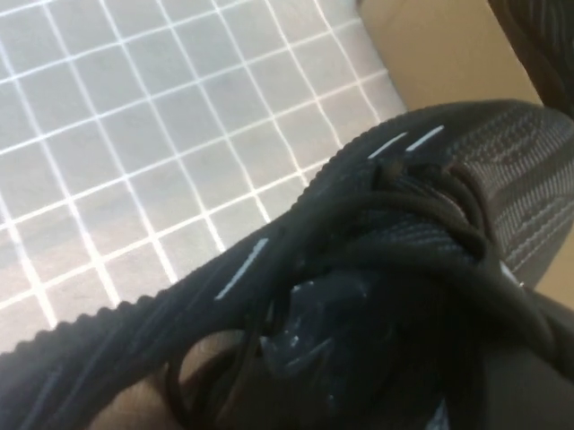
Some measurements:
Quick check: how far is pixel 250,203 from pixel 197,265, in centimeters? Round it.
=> 6 centimeters
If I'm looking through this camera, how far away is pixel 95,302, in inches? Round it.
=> 14 inches
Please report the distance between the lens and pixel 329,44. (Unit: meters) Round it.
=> 0.43 meters
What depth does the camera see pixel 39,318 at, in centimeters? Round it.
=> 34 centimeters
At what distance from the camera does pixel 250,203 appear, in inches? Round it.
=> 15 inches
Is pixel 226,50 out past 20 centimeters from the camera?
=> yep
